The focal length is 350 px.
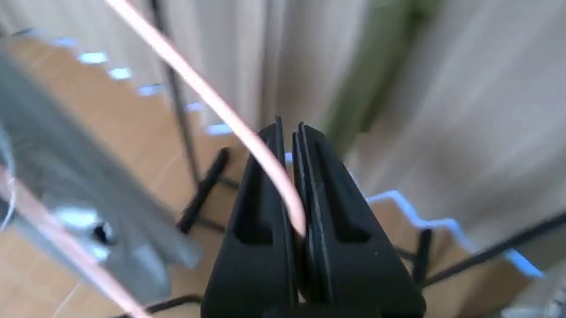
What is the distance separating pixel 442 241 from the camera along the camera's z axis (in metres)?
1.119

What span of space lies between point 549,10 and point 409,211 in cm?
73.4

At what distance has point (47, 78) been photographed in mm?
1291

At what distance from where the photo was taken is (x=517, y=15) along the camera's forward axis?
574 mm

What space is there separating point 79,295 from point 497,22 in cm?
122.1

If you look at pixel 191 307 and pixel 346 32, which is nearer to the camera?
pixel 346 32

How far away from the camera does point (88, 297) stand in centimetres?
98.9

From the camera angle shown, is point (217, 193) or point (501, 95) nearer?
point (501, 95)

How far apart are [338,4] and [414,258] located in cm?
79.8

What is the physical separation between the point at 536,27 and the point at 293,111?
22.93 inches

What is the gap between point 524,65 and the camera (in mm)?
645

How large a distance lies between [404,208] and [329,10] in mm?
737

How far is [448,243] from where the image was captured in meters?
1.112

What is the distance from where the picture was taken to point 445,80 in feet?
2.394

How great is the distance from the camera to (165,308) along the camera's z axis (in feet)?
3.270

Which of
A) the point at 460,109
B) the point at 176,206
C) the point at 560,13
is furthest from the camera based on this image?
the point at 176,206

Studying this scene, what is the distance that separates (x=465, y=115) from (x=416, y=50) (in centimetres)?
21.0

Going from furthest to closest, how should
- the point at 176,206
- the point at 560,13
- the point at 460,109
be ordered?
the point at 176,206
the point at 460,109
the point at 560,13

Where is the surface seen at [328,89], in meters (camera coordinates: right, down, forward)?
(0.115, -0.178, 0.892)

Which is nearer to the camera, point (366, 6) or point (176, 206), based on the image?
point (366, 6)

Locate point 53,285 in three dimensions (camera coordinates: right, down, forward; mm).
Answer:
(-688, 381, 996)

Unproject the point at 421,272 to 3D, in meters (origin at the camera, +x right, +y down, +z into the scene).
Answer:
(0.407, 0.339, 1.053)

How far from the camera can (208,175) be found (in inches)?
44.37
